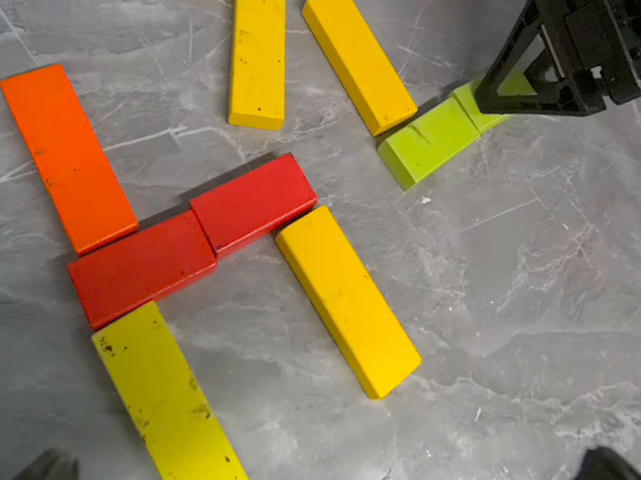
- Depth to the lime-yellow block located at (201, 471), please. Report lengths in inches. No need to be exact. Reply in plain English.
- The depth of the lime-yellow block located at (201, 471) is 8 inches.
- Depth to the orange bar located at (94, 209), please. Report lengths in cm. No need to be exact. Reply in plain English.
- The estimated depth of the orange bar located at (94, 209) from the camera is 24 centimetres.
